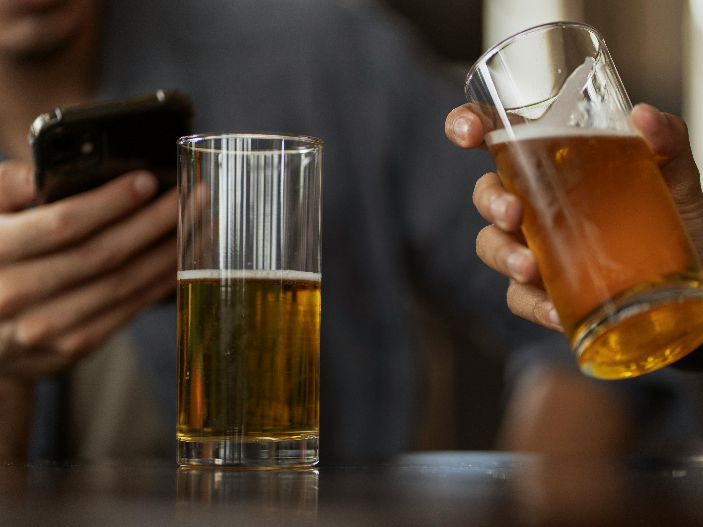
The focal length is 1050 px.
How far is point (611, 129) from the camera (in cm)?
38.1
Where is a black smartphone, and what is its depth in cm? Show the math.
Pixel: (108, 142)
Opposite edges: (35, 163), (191, 118)
Size in the image = √((191 - 35)² + (163 - 118)²) = 162 px
Actual size ≈ 8.5 cm
Depth = focal length · actual size / size in the image = 1050 · 8.5 / 162 = 55.1 cm
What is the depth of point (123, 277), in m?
0.588
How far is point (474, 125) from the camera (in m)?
0.425
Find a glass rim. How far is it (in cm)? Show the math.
Pixel: (249, 135)
Opposite edges: (179, 138), (324, 141)
Size in the image = √((324 - 179)² + (141 - 138)²) = 145 px
Actual size ≈ 5.7 cm
Depth = focal length · actual size / size in the image = 1050 · 5.7 / 145 = 41.3 cm
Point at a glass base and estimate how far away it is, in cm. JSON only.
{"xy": [645, 330], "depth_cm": 36.8}
